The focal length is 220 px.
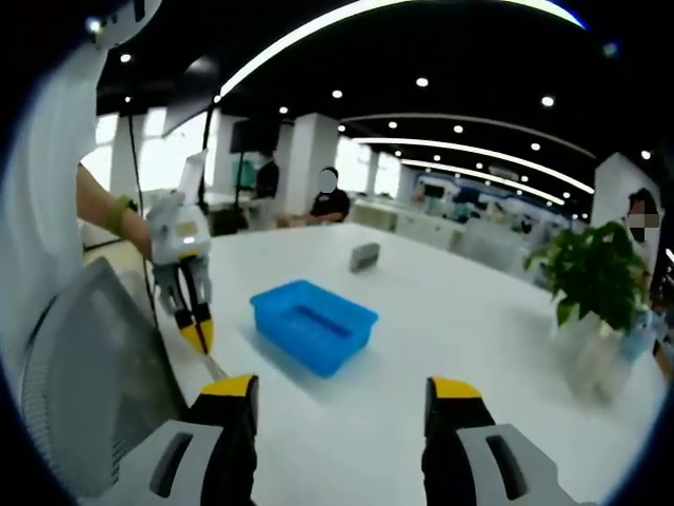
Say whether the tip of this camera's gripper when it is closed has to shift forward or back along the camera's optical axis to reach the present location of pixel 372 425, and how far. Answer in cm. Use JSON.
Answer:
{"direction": "forward", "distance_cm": 8.0}

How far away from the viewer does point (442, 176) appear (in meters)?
5.007

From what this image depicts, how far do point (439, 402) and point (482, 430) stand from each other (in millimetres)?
28

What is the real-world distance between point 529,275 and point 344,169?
4.809 meters

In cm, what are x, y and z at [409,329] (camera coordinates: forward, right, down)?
(39.8, 13.1, 11.5)

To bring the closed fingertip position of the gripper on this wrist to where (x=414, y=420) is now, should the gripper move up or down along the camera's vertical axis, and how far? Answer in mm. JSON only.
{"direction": "down", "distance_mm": 119}

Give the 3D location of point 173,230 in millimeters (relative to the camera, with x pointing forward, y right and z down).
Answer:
(186, -177, -41)

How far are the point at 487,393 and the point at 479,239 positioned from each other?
4.951ft

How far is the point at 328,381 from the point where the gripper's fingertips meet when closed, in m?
0.164

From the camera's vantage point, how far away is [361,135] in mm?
4852

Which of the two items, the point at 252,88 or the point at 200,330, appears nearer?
the point at 200,330

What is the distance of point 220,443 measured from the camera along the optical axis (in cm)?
4.6

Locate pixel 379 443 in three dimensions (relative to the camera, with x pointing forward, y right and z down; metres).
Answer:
(0.183, 0.042, 0.186)

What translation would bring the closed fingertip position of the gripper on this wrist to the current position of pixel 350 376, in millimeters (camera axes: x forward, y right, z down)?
(151, 10, 84)

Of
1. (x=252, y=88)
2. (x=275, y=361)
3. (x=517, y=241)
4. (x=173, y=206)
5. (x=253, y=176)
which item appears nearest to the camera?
(x=173, y=206)

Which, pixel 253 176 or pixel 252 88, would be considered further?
pixel 252 88

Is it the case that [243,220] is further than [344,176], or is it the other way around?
[344,176]

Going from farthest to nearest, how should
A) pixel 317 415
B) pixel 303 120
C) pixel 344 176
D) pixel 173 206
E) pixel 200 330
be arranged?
pixel 344 176 → pixel 303 120 → pixel 200 330 → pixel 317 415 → pixel 173 206

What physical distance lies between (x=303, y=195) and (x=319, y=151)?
0.875 m

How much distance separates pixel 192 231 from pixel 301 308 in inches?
10.00

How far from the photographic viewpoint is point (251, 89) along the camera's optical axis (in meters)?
2.565

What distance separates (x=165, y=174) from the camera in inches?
106.21

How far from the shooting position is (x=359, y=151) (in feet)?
17.479

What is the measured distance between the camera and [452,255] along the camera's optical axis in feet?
3.298

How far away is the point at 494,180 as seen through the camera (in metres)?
4.187

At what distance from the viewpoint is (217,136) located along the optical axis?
123.27 inches

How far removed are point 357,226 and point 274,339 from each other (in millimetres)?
1098
